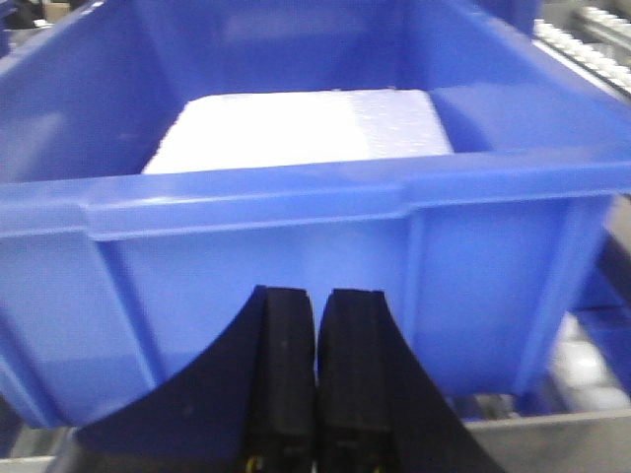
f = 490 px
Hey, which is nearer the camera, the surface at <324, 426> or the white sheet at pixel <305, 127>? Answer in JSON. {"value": "surface at <324, 426>"}
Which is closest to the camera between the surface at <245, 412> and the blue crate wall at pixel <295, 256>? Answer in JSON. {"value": "surface at <245, 412>"}
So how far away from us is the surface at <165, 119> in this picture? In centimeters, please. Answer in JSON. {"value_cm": 59.9}
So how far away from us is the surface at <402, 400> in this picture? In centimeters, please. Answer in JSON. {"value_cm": 8.0}
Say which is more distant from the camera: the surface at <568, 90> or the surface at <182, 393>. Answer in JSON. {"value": "surface at <568, 90>"}
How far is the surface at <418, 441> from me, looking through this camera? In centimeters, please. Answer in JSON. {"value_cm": 7.1}
